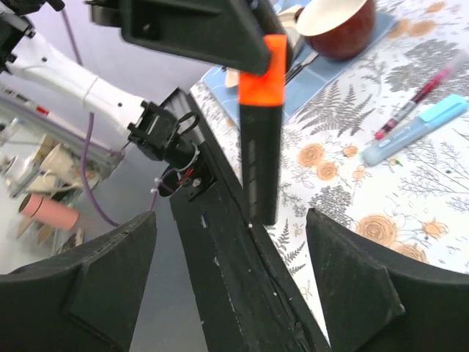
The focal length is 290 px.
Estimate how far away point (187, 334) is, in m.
0.400
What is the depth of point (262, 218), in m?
0.173
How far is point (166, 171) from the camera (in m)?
0.644
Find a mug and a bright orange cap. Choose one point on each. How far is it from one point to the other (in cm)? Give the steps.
Mug: pixel (335, 27), depth ≈ 39.6 cm
Bright orange cap: pixel (258, 91), depth ≈ 14.7 cm
Offset across the image ≈ 20.9 cm
Depth offset = 39.6 - 14.7 = 24.9 cm
Straight-line distance = √(offset across the image² + depth offset²) = √(20.9² + 24.9²) = 32.5 cm
